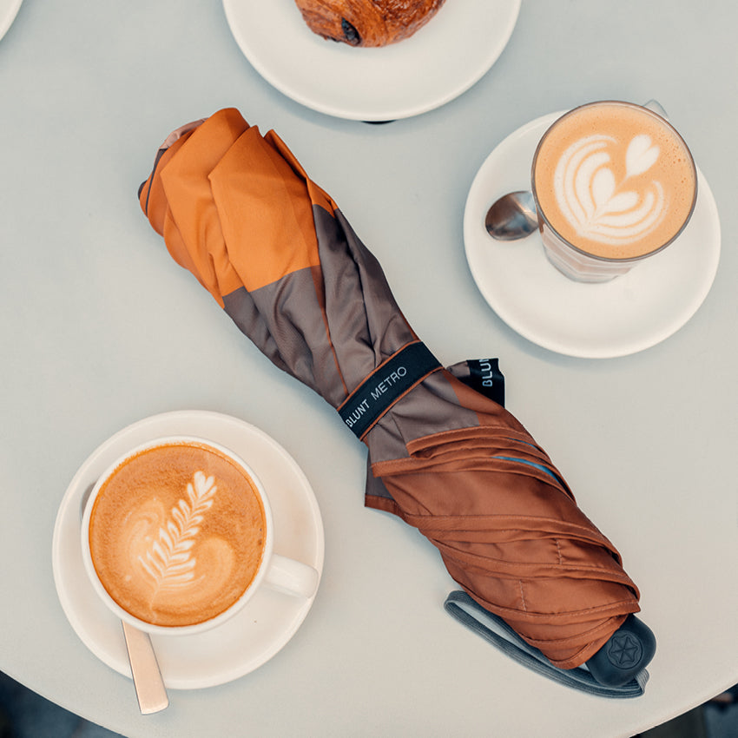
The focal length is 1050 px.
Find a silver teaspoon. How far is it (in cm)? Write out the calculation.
Pixel: (141, 658)
Endpoints: (85, 490), (158, 710)
Size in the image = sqrt((158 - 85)^2 + (710 - 490)^2) = 232 px
Actual size: about 11.7 cm
Distance from the camera = focal length * actual size / size in the image = 1050 * 11.7 / 232 = 53.0 cm
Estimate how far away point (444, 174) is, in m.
0.589
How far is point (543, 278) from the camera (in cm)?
57.6
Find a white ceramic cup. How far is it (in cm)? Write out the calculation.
Pixel: (263, 576)
Endpoints: (82, 517), (317, 582)
Size in the image = sqrt((317 - 82)^2 + (582 - 517)^2) = 244 px
Actual size: about 11.8 cm
Distance from the camera = focal length * actual size / size in the image = 1050 * 11.8 / 244 = 50.8 cm
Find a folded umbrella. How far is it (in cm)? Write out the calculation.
Pixel: (399, 399)
Endpoints: (174, 135), (638, 690)
Size in the image = sqrt((638 - 174)^2 + (690 - 135)^2) = 723 px
Actual size: about 36.8 cm
Distance from the camera = focal length * actual size / size in the image = 1050 * 36.8 / 723 = 53.4 cm
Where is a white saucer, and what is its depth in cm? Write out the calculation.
Pixel: (261, 609)
Endpoints: (123, 674), (274, 442)
Size in the image = sqrt((274 - 123)^2 + (674 - 442)^2) = 277 px
Actual size: about 14.4 cm
Distance from the camera = focal length * actual size / size in the image = 1050 * 14.4 / 277 = 54.6 cm
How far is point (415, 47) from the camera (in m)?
0.579
